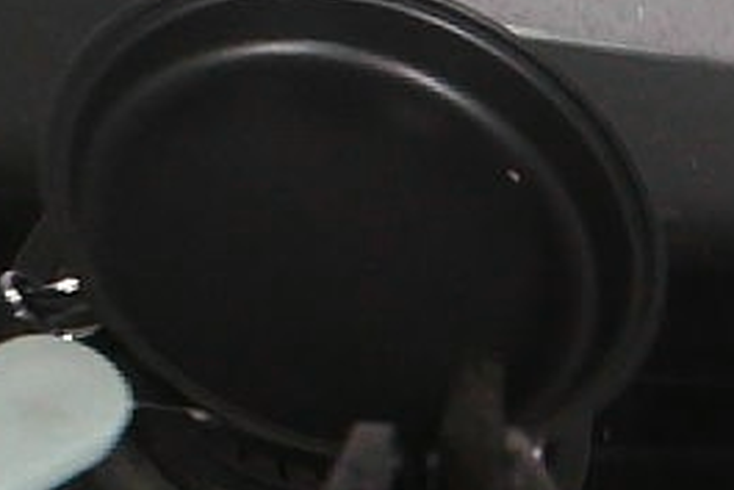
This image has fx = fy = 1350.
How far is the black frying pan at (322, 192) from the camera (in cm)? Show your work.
Actual size ~ 16.2 cm
Edge pixels: (48, 209), (649, 209)
Size in the image = 649 - 48 = 601 px
Depth = focal length * actual size / size in the image = 1350 * 16.2 / 601 = 36.4 cm
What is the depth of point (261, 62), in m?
0.39
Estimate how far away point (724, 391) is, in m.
0.46
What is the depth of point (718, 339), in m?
0.47
